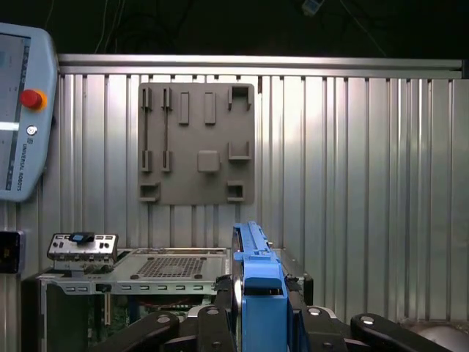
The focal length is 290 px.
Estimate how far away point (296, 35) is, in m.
1.366
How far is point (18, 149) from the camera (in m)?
0.483
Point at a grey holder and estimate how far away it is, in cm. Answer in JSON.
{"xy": [196, 126], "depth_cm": 51.9}
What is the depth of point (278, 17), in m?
1.361
